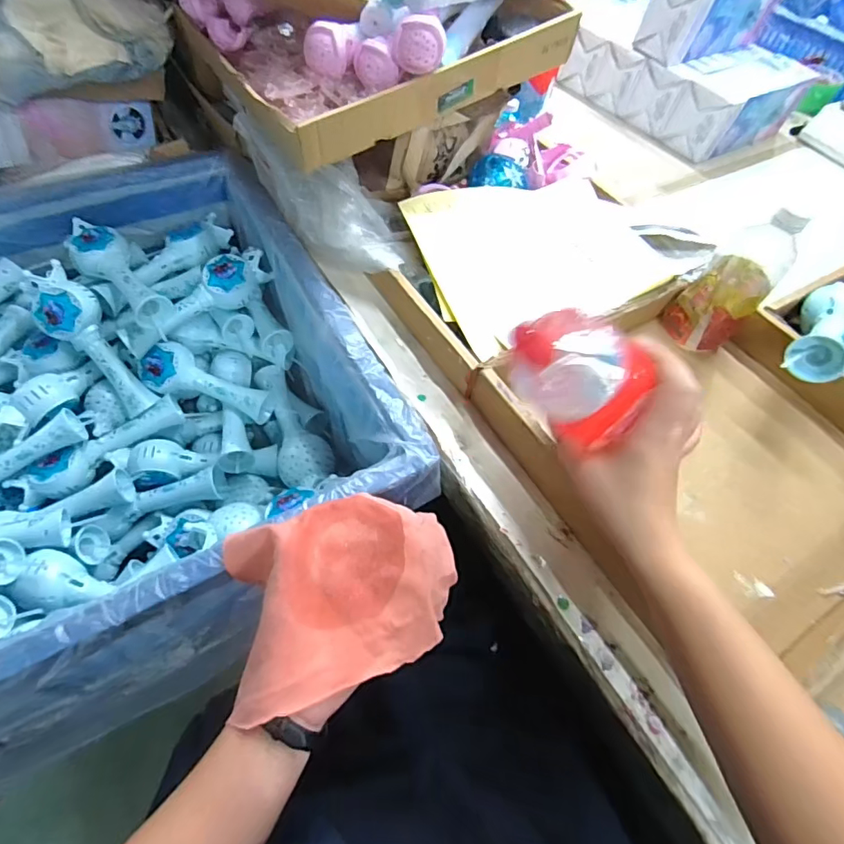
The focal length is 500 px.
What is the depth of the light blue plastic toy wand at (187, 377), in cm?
72.9
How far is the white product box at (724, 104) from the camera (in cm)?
89.1
